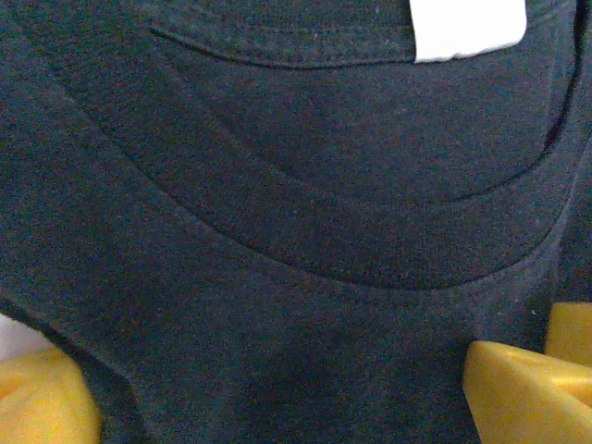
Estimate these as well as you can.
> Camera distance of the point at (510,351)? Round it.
about 3 inches
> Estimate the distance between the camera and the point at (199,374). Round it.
about 3 inches
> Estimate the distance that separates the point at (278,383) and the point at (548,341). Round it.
about 3 inches
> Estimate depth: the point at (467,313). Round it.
about 4 inches
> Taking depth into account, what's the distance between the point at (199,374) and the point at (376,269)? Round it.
about 2 inches
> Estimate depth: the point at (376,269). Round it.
about 3 inches
